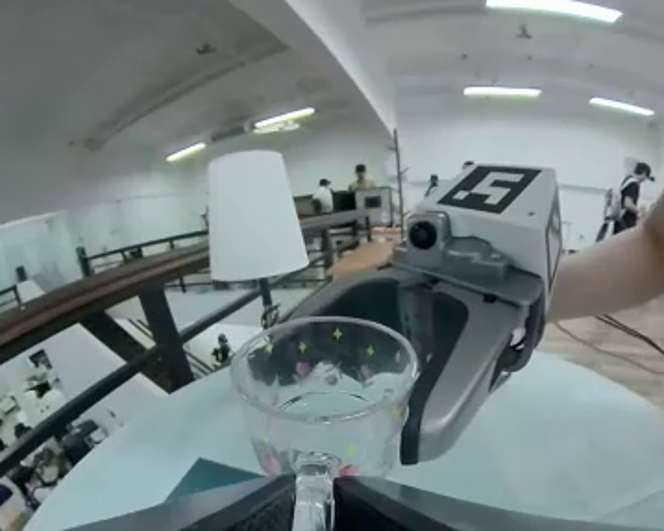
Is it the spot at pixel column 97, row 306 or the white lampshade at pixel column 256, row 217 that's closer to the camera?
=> the white lampshade at pixel column 256, row 217
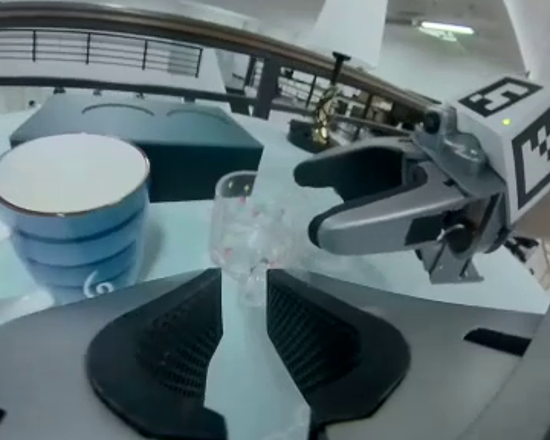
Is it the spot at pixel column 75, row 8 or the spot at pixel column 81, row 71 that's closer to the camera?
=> the spot at pixel column 75, row 8
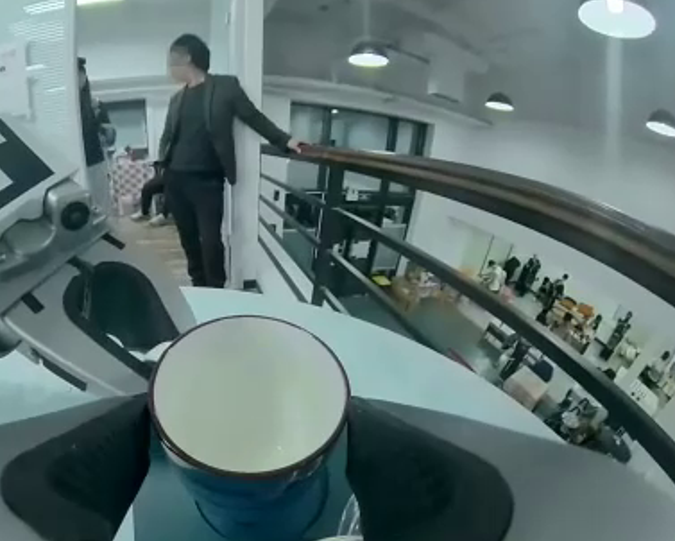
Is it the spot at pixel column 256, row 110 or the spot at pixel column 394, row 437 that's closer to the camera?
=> the spot at pixel column 394, row 437
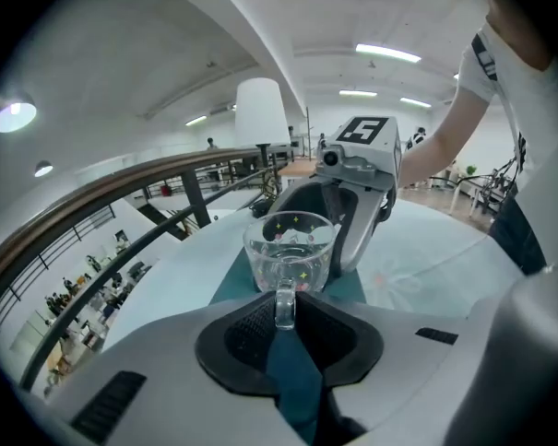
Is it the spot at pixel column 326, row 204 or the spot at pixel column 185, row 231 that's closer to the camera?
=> the spot at pixel column 326, row 204
